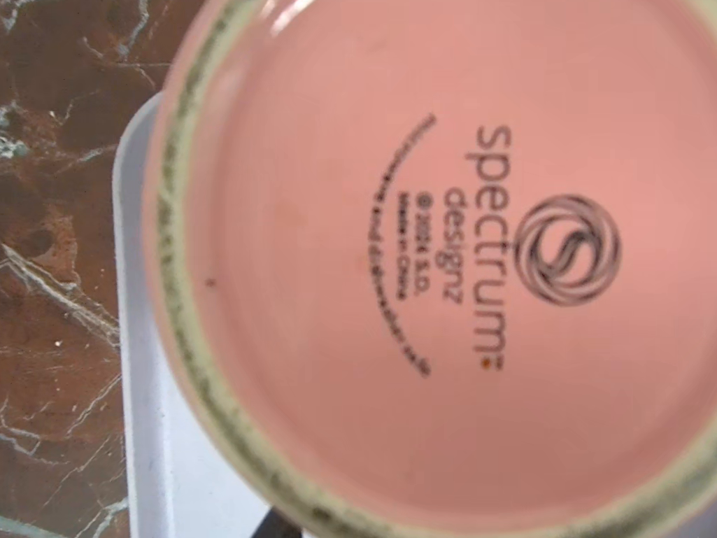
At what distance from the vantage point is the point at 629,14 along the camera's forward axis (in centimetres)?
5.0

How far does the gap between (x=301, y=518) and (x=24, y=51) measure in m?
0.217

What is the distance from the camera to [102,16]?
0.630 ft

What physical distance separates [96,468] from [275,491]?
0.182 meters

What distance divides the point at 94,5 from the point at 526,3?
0.195m

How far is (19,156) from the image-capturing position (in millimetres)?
202

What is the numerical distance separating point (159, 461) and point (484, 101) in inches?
7.35

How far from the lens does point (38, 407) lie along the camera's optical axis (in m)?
0.207

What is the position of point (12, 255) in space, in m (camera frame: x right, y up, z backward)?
(-0.138, 0.005, -0.206)

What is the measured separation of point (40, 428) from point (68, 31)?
0.149 metres

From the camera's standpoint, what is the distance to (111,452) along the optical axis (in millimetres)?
202

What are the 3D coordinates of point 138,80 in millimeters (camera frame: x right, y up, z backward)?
(-83, 68, -191)

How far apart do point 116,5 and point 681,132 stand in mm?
207

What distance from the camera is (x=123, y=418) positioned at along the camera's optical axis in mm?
200

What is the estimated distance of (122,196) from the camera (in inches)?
7.03

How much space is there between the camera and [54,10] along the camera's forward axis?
196 mm

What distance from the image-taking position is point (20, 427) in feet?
0.688

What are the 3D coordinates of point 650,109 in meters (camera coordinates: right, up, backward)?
(0.033, 0.017, -0.050)
